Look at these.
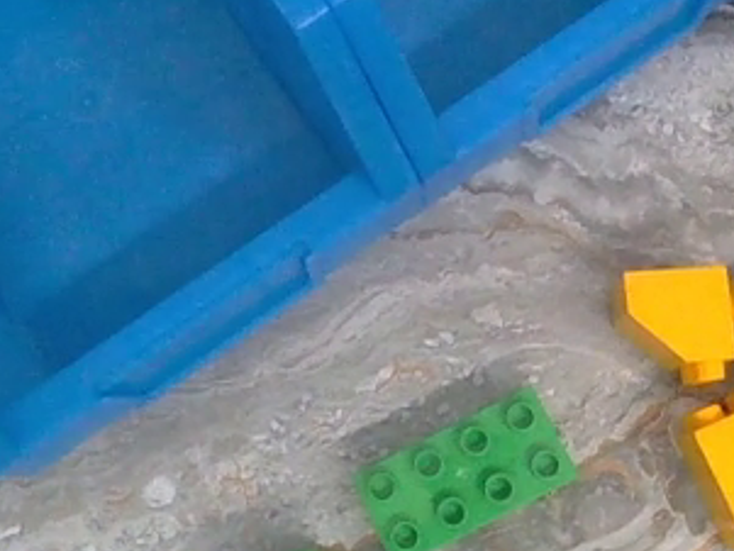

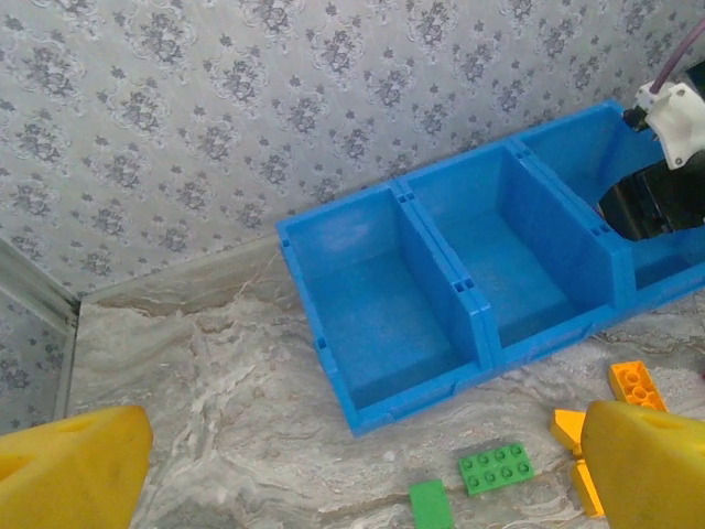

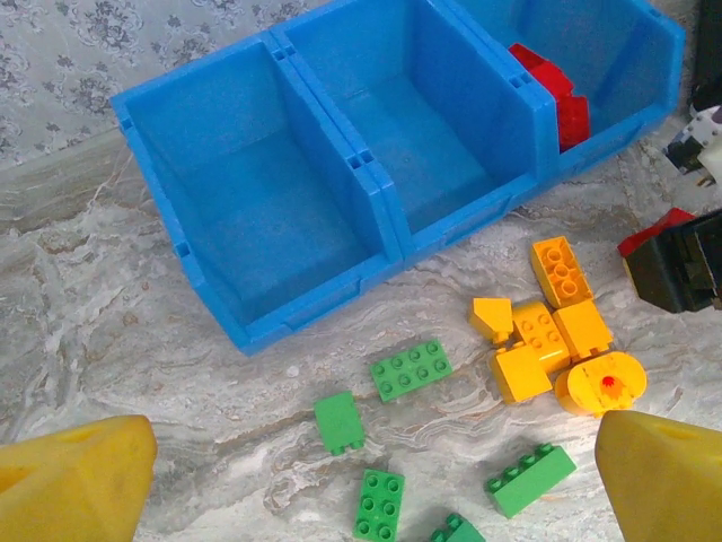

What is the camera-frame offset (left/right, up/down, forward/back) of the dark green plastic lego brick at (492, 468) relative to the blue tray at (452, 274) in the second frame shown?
Right 34 millimetres, down 181 millimetres and back 24 millimetres
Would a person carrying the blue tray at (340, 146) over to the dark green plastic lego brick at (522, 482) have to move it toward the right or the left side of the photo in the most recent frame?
Right
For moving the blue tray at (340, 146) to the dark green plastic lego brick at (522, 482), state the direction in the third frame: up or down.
Down
